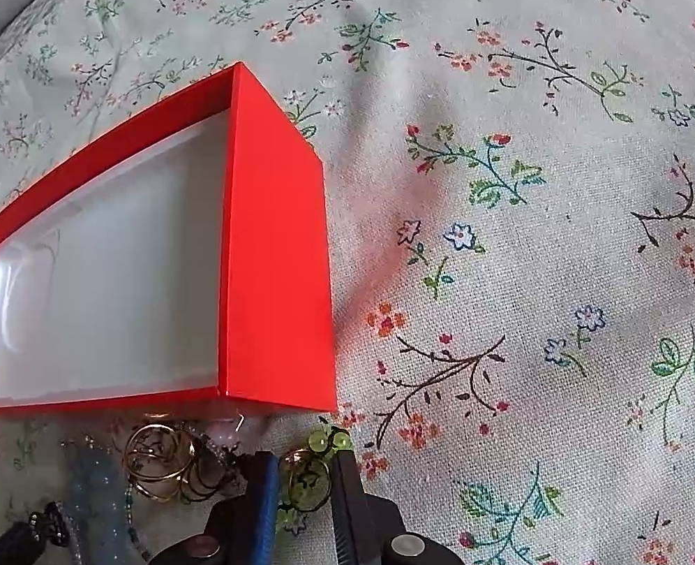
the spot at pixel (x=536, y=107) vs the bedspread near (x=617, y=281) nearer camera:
the bedspread near (x=617, y=281)
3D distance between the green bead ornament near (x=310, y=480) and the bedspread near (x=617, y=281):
11.5 cm
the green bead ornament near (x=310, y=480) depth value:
12.4 cm
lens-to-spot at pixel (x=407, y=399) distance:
12.6 cm
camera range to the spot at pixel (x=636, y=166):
12.4 cm
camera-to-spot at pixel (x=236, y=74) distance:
10.7 cm
